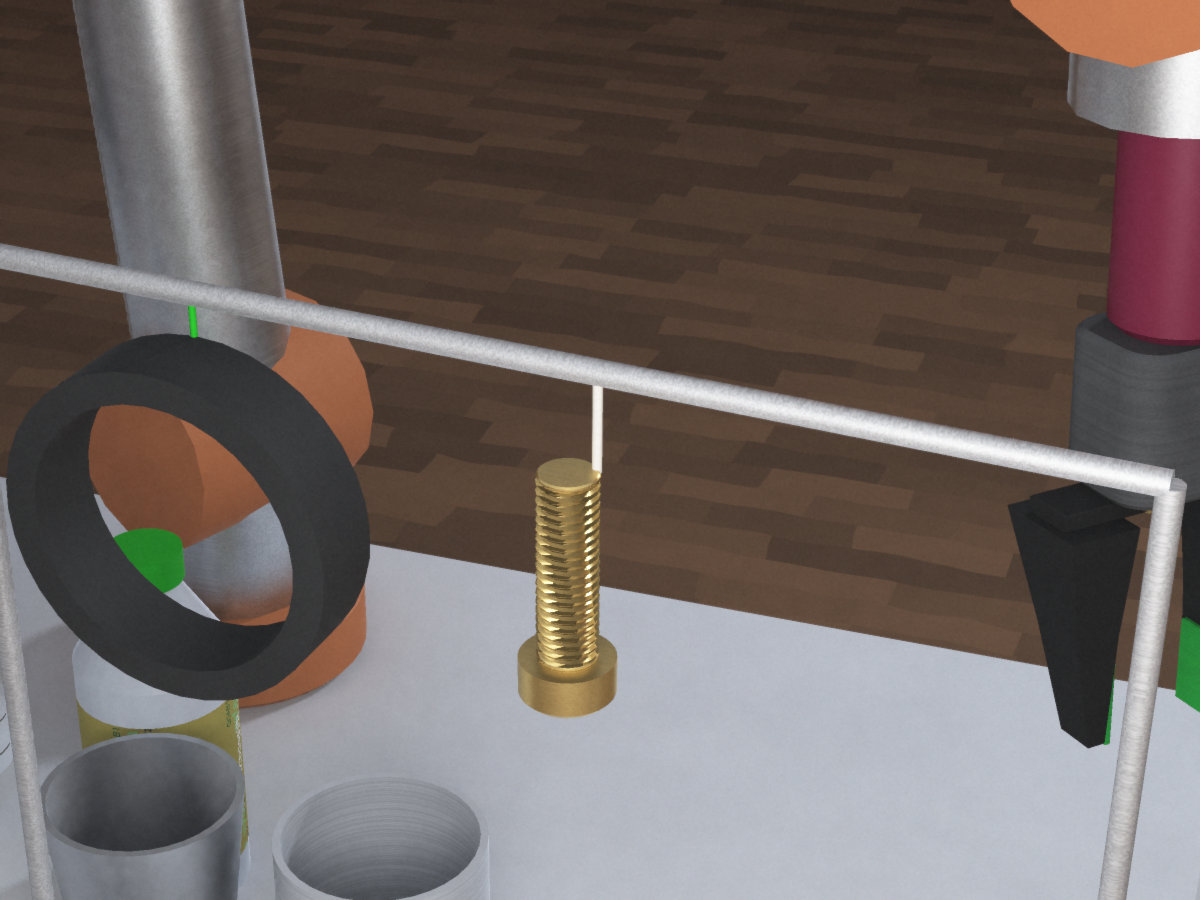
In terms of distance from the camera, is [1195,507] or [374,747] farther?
[374,747]

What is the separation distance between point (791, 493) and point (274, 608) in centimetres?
149.4

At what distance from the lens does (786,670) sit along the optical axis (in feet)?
3.64

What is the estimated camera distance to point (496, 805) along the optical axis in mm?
1015

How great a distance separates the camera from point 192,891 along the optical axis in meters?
0.85

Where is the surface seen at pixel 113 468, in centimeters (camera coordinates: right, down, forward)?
(-22.0, 0.8, 105.4)

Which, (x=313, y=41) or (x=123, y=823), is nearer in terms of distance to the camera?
(x=123, y=823)

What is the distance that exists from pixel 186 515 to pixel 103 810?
17.1 cm

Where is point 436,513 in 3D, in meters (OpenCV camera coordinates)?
(-0.175, 0.068, 2.489)

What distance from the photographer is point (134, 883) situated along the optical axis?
837mm

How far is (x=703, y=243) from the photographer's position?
3.14m

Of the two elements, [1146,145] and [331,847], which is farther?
[331,847]

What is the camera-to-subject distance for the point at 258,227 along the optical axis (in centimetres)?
101.6

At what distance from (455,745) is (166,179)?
0.928 feet

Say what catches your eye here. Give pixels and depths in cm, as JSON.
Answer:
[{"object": "bolt", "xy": [567, 598], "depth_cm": 56.3}]

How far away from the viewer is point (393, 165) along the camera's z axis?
132.96 inches

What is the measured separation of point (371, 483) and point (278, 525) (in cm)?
148.2

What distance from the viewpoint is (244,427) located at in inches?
22.10
